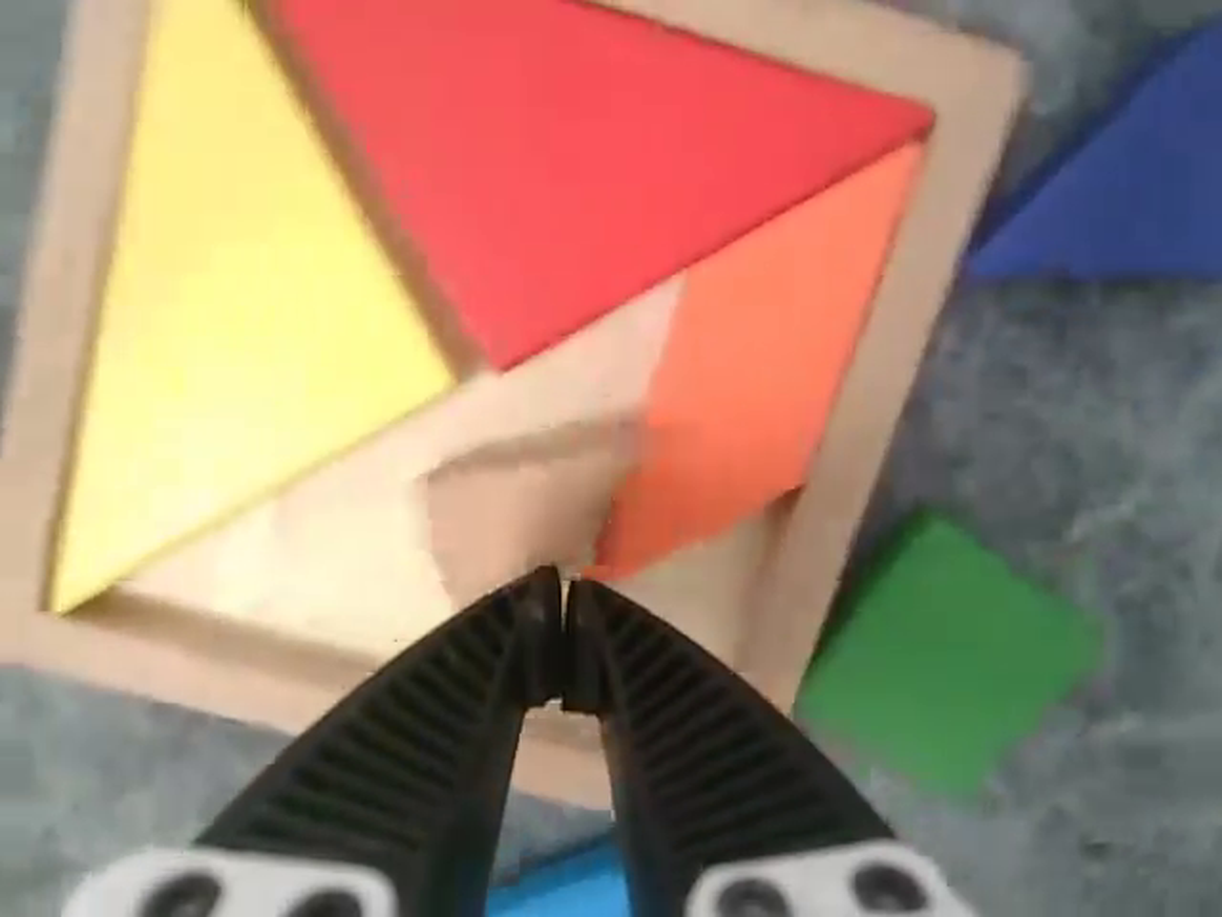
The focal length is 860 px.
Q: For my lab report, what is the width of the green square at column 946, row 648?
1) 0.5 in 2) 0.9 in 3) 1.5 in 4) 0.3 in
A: 3
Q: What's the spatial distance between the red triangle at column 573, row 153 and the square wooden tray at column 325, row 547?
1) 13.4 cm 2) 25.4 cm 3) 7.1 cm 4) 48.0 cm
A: 3
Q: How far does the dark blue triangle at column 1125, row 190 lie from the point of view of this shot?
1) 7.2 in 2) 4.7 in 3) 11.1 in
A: 2
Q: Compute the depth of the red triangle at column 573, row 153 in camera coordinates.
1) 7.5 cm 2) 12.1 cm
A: 2
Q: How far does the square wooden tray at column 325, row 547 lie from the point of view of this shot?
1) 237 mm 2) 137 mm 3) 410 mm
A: 2
